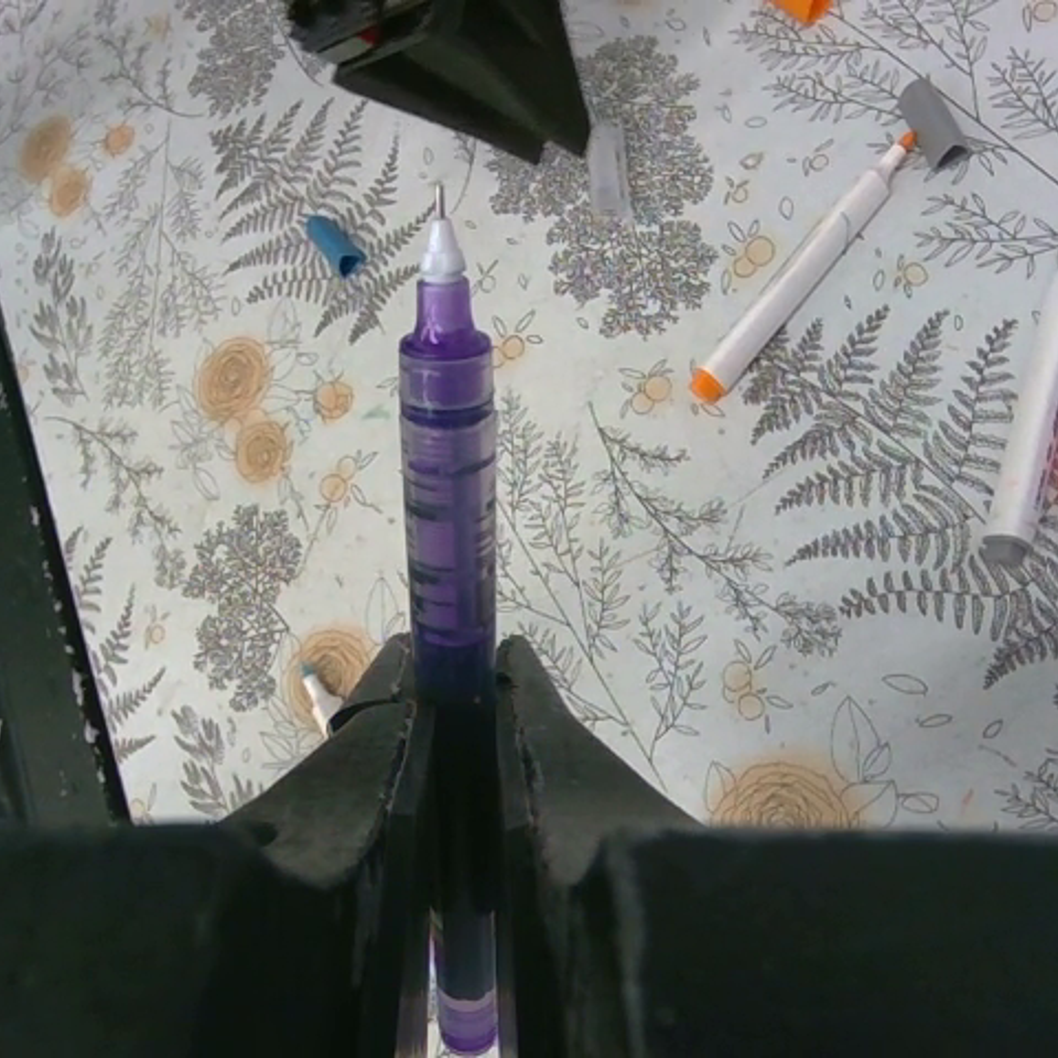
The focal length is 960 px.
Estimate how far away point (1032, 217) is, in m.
0.301
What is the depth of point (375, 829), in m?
0.076
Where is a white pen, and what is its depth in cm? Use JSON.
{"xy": [1010, 530], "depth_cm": 27.3}
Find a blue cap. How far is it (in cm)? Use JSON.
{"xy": [329, 241], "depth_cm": 40.8}
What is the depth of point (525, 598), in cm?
34.3
